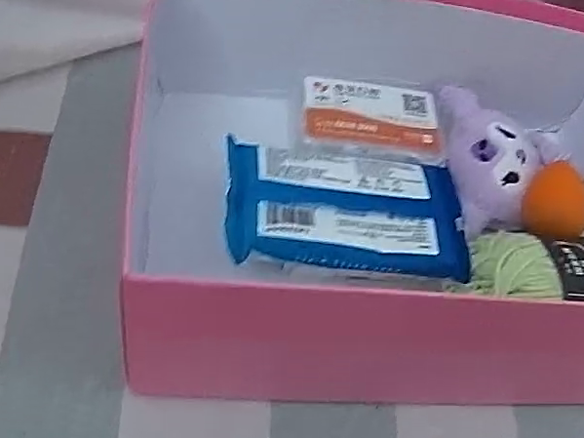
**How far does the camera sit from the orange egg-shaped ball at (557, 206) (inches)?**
15.0

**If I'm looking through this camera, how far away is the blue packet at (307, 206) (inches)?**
14.1

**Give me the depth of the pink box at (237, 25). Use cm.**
38.9

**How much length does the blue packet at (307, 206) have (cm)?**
12.0

